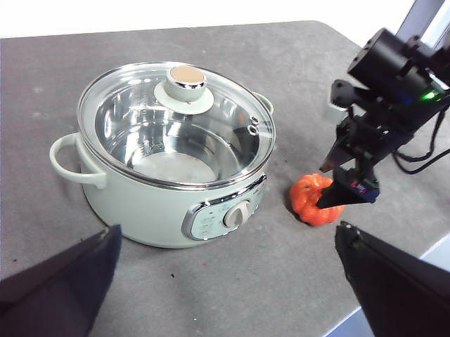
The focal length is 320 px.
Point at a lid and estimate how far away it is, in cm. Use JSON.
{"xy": [171, 124], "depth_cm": 50.1}
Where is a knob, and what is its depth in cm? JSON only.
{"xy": [236, 217], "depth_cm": 38.5}
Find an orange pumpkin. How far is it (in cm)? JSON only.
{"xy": [305, 193], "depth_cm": 48.4}
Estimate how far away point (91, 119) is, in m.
0.370
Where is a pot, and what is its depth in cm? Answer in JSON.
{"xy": [174, 142], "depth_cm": 52.4}
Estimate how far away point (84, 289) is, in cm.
10.2
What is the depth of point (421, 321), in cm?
8.5
